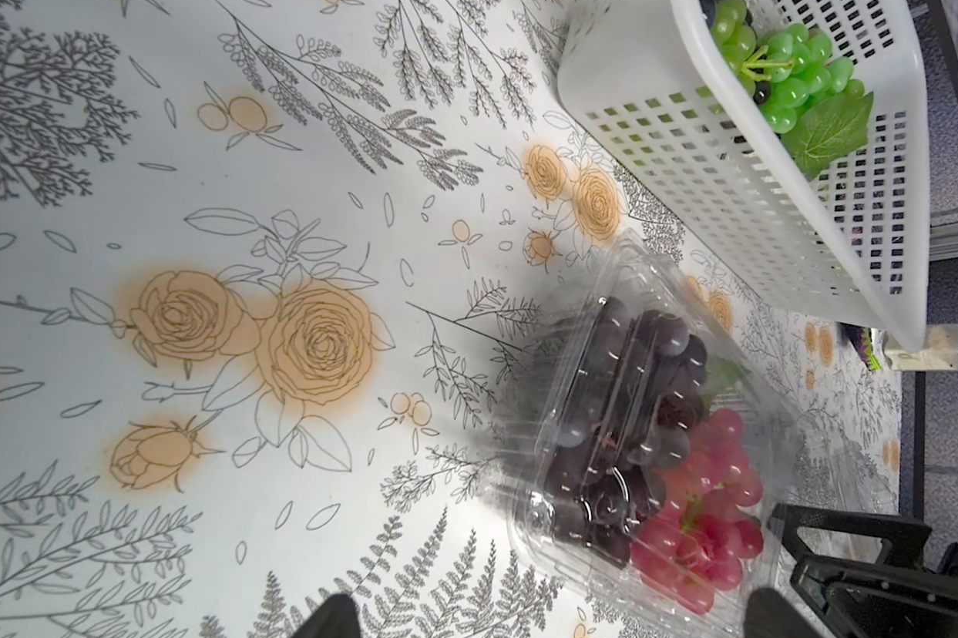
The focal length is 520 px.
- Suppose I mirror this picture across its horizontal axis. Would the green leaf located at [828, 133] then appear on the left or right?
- right
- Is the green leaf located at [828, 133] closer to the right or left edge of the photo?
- right
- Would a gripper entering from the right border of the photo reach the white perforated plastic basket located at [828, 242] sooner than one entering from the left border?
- yes
